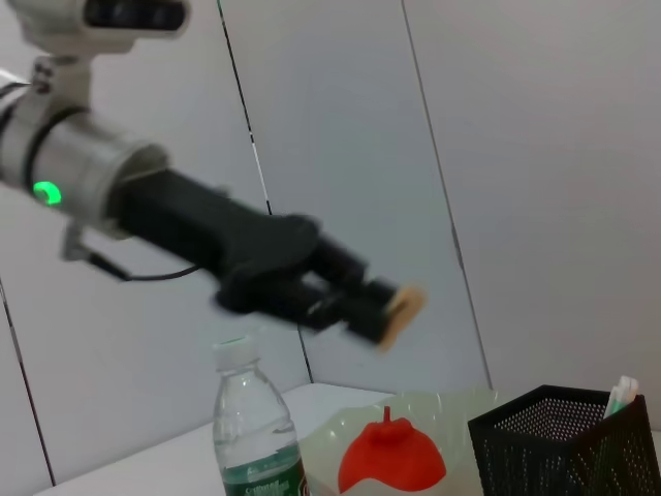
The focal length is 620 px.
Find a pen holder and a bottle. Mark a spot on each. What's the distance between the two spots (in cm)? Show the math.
Pen holder: at (558, 445), depth ≈ 32.0 cm
Bottle: at (253, 435), depth ≈ 44.2 cm
Offset in the image plane ≈ 17.4 cm
Depth offset = 44.2 − 32.0 = 12.2 cm
Distance = √(offset in the image plane² + depth offset²) = √(17.4² + 12.2²) = 21.3 cm
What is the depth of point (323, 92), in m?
0.845
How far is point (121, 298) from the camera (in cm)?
89.1
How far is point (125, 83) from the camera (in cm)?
92.2
